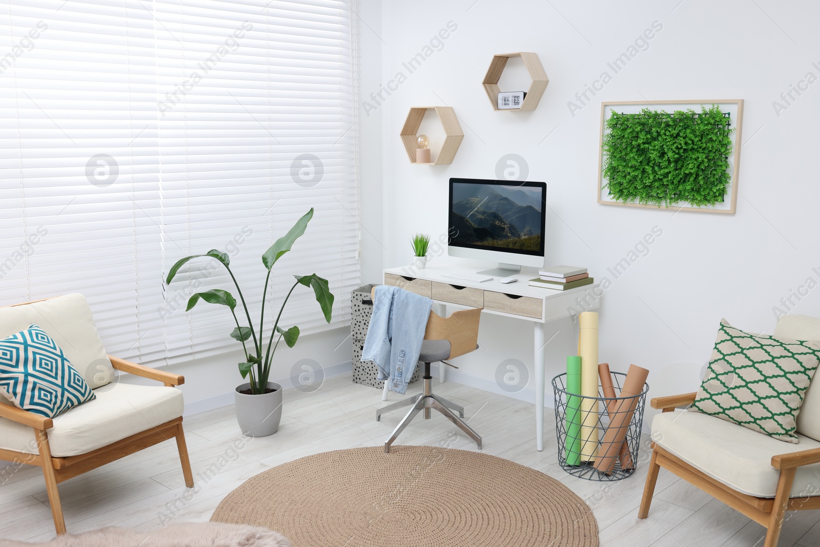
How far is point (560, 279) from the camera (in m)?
3.65
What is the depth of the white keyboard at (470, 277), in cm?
390.2
